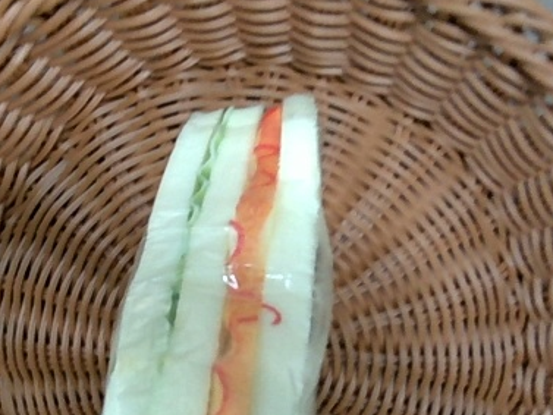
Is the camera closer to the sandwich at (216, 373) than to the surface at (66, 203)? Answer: Yep
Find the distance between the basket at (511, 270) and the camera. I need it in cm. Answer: Approximately 22.0 cm
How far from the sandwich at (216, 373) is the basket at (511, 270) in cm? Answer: Approximately 14.0 cm
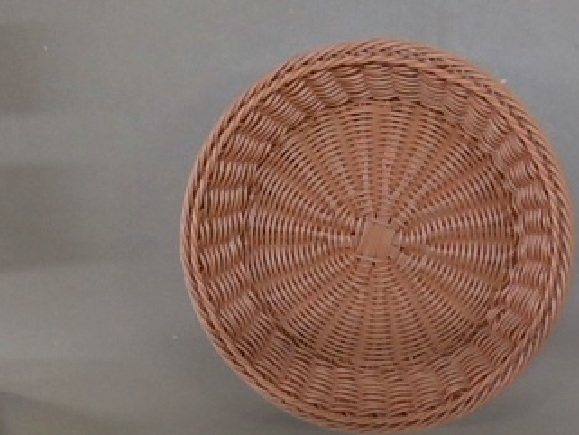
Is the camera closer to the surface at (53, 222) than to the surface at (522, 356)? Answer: Nope
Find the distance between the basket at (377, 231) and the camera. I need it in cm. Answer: Approximately 55.6 cm
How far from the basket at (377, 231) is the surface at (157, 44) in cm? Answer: Approximately 22.9 cm
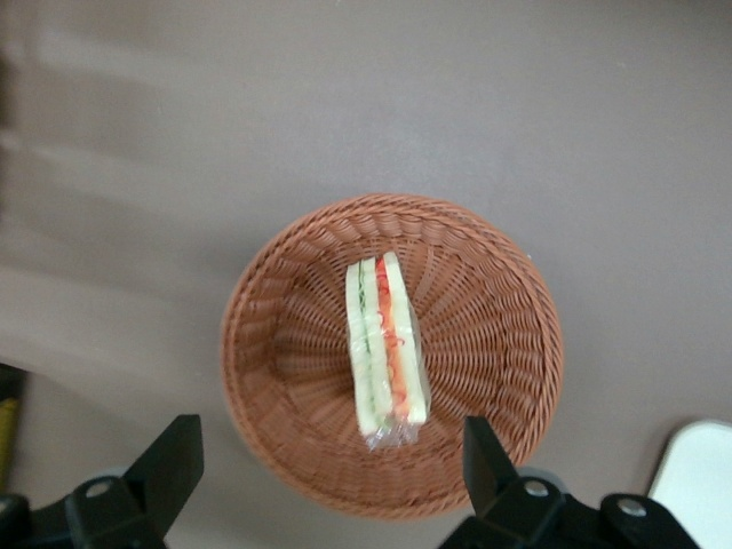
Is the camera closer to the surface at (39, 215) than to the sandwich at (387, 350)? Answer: Nope
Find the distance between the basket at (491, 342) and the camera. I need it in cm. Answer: Approximately 41.2 cm
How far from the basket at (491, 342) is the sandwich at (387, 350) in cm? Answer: Approximately 13.2 cm
